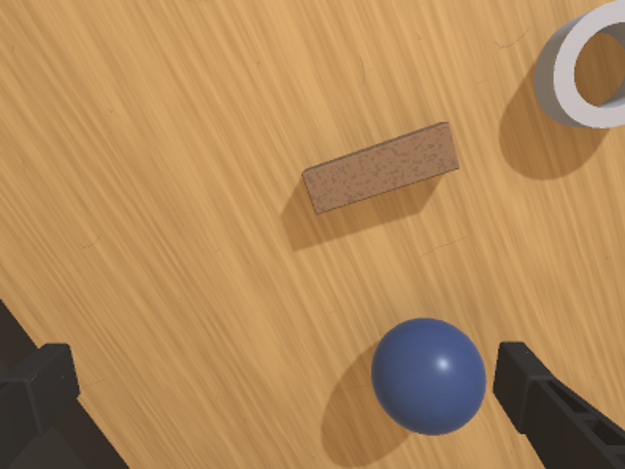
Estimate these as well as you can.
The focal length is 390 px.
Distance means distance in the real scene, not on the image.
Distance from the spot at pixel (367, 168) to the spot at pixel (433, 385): 0.101 metres
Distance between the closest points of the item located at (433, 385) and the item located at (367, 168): 0.066 metres
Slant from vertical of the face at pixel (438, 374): 54°
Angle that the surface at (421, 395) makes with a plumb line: 68°
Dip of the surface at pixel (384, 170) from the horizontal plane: 0°
